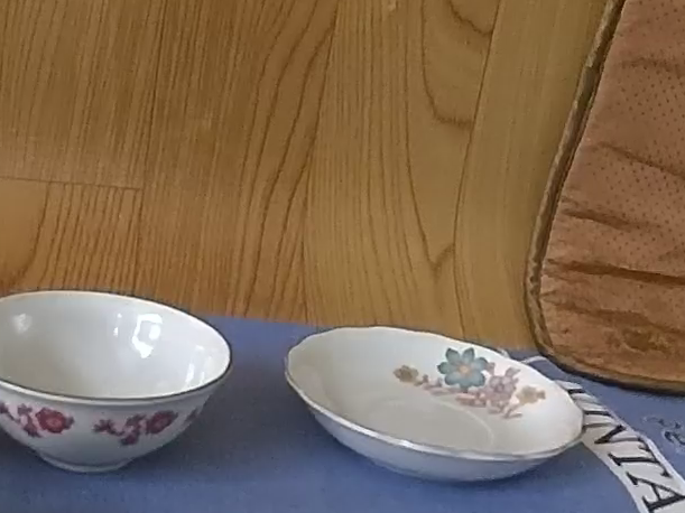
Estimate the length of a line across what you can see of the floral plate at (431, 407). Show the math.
Physical size ≈ 11.1 cm
Edges: (286, 373), (577, 440)
Apparent size = √((577 - 286)² + (440 - 373)²) = 299 px
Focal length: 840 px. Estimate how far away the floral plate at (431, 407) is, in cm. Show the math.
Depth = focal length × physical size / apparent size = 840 × 11.1 / 299 = 31.2 cm
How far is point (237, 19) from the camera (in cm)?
40.1
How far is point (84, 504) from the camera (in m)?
0.243
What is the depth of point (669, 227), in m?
0.459
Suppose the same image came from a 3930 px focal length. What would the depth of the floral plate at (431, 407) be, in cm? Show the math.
Depth = focal length × physical size / apparent size = 3930 × 11.1 / 299 = 145.9 cm
